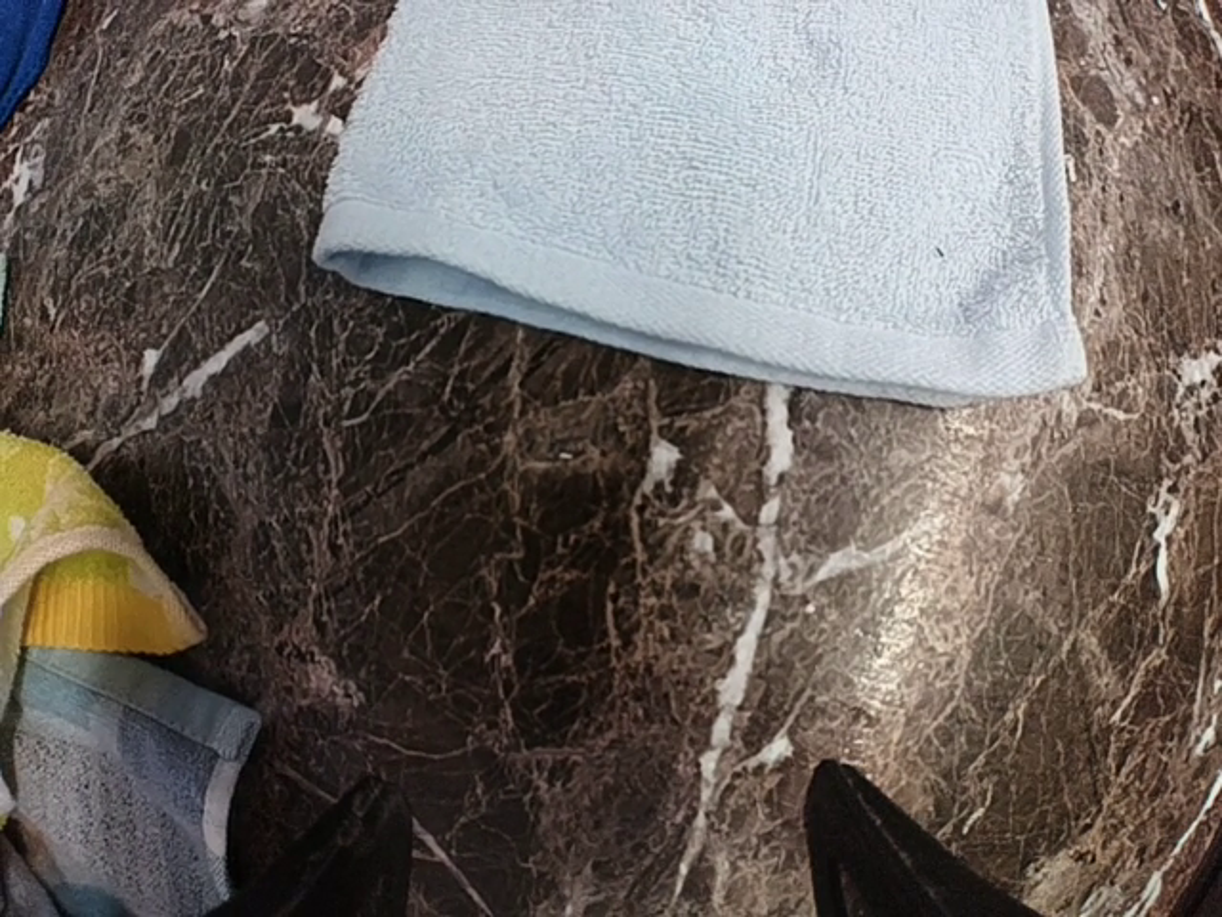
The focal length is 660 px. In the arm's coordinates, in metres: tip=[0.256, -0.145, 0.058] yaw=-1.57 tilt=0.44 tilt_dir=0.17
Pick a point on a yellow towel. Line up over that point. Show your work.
Yellow towel: pixel (83, 587)
Spot straight below the gripper: (625, 707)
Offset right in the image ≈ -0.149 m
Offset up in the image ≈ 0.022 m
Image right, in the arm's axes = (cos(yaw), sin(yaw)) = (cos(-1.57), sin(-1.57)) = (0.001, -1.000)
Image up, in the arm's axes = (-sin(yaw), cos(yaw)) = (1.000, 0.001)
Move = offset right × image right + offset up × image up = -0.149 × (0.001, -1.000) + 0.022 × (1.000, 0.001) = (0.022, 0.149) m
Goal = tip + move = (0.256, -0.145) + (0.022, 0.149) = (0.278, 0.004) m
Distance to move = √(0.022² + 0.149²) = 0.151 m
Lined up before moving (within 0.02 m)? 0.151 ≥ 0.02, so no
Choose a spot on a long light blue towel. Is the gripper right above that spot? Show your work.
Long light blue towel: pixel (804, 191)
Spot straight below the gripper: (625, 707)
Offset right in the image ≈ 0.041 m
Offset up in the image ≈ 0.112 m
Image right, in the arm's axes = (cos(yaw), sin(yaw)) = (cos(-1.57), sin(-1.57)) = (0.001, -1.000)
Image up, in the arm's axes = (-sin(yaw), cos(yaw)) = (1.000, 0.001)
Move = offset right × image right + offset up × image up = 0.041 × (0.001, -1.000) + 0.112 × (1.000, 0.001) = (0.112, -0.041) m
Goal = tip + move = (0.256, -0.145) + (0.112, -0.041) = (0.368, -0.186) m
Distance to move = √(0.112² + (-0.041)²) = 0.119 m
Lined up (within 0.02 m)? 0.119 ≥ 0.02, so no
